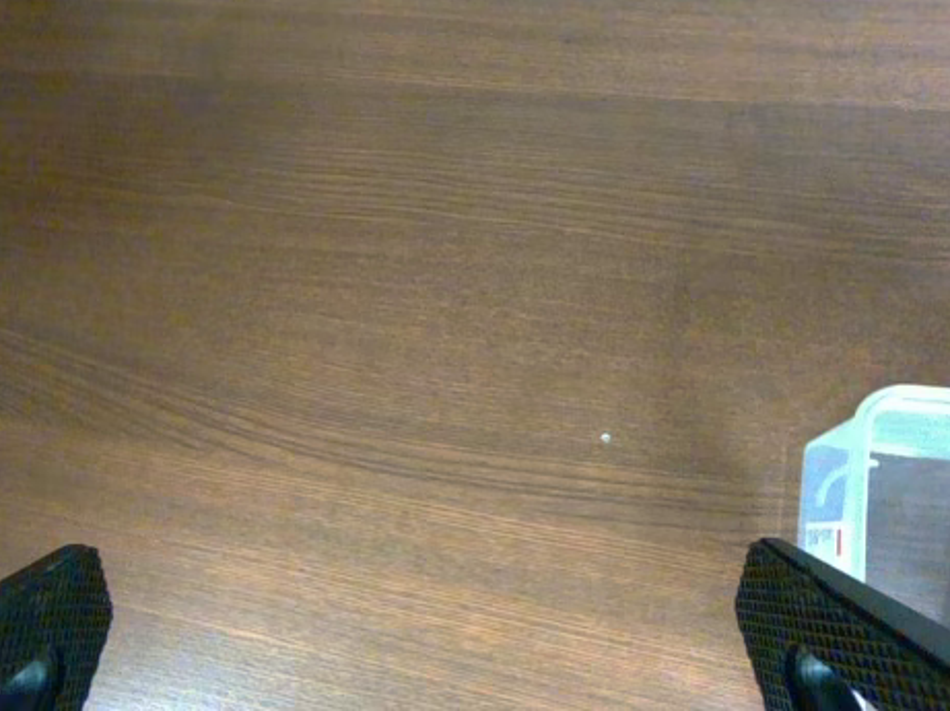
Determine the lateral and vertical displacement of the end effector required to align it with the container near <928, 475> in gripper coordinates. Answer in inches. Right 10.5 inches and down 5.8 inches.
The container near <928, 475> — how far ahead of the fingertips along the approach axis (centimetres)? 21.6 centimetres.
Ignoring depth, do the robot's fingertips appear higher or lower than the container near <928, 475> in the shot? Lower.
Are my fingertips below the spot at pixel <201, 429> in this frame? Yes.
